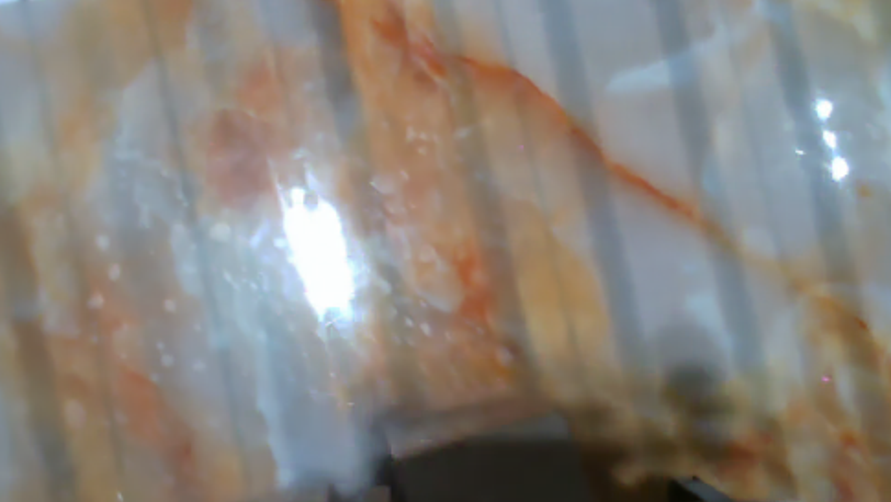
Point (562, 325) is 0 cm above the tabletop.
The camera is 33 cm above the tabletop.
